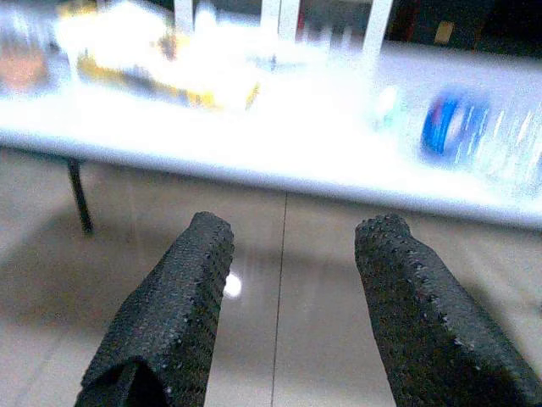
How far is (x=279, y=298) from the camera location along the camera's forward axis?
1069 millimetres

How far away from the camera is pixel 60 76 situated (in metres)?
0.405

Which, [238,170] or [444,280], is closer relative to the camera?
[444,280]

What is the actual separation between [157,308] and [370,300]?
0.059 metres

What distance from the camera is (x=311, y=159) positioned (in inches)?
11.38

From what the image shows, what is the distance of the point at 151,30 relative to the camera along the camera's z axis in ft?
1.259

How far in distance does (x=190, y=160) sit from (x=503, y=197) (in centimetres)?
24.1

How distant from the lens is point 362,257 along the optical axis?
0.102 metres

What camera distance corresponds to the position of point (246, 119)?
347mm

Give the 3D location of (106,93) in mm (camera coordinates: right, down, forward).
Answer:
(-177, -114, 369)

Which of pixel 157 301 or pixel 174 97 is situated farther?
pixel 174 97

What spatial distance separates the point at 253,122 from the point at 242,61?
0.205 meters

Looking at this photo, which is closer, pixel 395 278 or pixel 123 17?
pixel 395 278

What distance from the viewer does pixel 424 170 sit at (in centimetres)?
28.0

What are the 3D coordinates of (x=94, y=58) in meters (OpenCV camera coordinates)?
(-0.184, -0.147, 0.356)

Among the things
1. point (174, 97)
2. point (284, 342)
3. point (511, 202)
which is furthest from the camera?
point (284, 342)

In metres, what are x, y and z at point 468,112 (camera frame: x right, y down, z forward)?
(0.156, -0.067, 0.264)

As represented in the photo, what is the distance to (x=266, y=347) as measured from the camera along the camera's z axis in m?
0.919

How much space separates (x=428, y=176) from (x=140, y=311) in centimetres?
26.2

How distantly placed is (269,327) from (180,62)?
807 mm

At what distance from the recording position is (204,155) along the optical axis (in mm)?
279

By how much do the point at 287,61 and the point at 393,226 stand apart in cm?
49.5

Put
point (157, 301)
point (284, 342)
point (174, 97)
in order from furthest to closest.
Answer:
point (284, 342) > point (174, 97) > point (157, 301)
